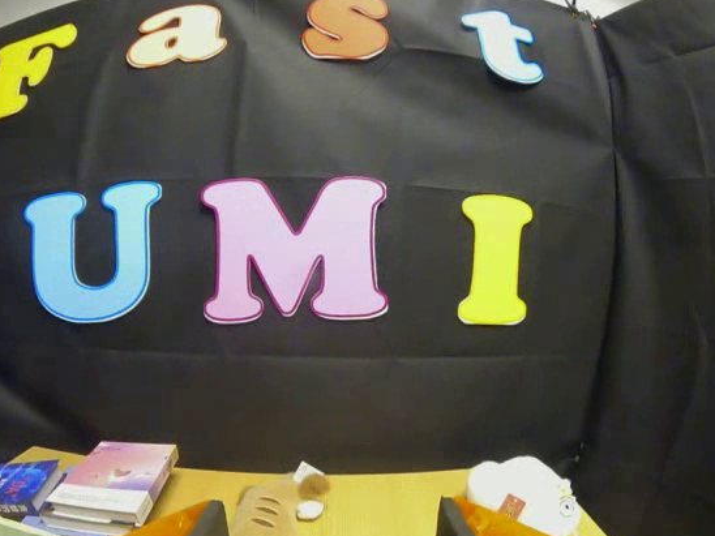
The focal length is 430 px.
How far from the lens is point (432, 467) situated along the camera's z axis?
866mm

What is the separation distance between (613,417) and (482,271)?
1.834 ft

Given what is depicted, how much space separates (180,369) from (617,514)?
3.773 feet

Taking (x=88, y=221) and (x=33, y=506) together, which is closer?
(x=33, y=506)

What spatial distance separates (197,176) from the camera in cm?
84.7

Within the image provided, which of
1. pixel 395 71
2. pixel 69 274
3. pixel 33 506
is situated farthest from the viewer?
pixel 395 71

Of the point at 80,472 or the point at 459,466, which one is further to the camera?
the point at 459,466

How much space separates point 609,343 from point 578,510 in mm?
618

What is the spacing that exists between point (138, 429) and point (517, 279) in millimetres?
938

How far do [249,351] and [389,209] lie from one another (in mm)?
445

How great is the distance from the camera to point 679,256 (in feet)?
2.548

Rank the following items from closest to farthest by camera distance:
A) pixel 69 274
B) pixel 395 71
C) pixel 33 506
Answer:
pixel 33 506
pixel 69 274
pixel 395 71

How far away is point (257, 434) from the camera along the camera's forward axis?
824mm

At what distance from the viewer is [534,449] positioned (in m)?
0.911

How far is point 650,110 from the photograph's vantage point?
0.833 meters

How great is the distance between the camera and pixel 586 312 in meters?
0.941

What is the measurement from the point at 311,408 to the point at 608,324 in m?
0.779

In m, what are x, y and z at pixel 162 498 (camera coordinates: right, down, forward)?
(-0.354, 0.464, 0.605)

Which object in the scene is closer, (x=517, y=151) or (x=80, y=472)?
(x=80, y=472)

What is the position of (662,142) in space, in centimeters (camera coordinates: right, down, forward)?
(73.6, -38.8, 81.3)

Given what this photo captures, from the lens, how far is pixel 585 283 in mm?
943

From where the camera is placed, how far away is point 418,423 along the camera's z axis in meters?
0.869

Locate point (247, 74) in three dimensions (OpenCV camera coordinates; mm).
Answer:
(-242, -521, 876)
